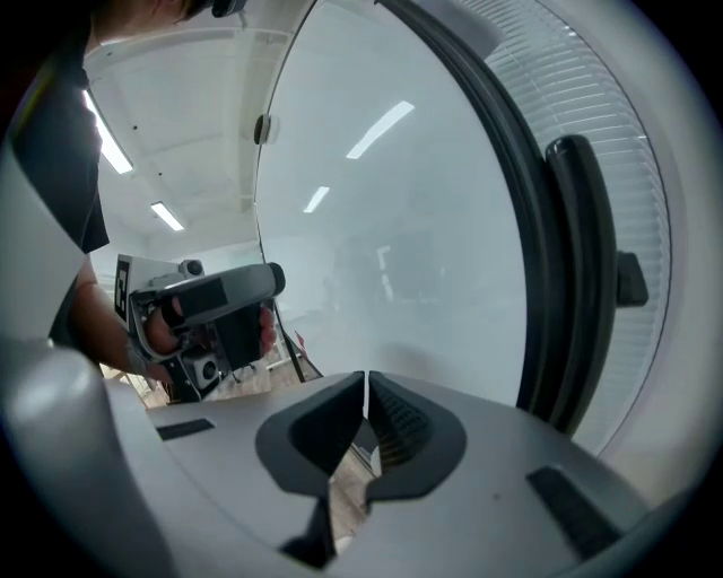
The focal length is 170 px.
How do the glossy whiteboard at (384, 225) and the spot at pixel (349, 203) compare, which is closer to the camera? glossy whiteboard at (384, 225)
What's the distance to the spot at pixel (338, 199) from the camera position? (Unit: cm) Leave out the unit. 20.3
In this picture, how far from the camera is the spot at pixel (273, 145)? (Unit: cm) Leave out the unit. 38.6
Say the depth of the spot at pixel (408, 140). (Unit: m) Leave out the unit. 0.105
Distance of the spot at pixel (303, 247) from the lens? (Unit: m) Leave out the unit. 0.356
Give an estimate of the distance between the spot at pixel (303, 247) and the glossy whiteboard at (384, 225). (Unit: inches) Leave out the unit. 10.0
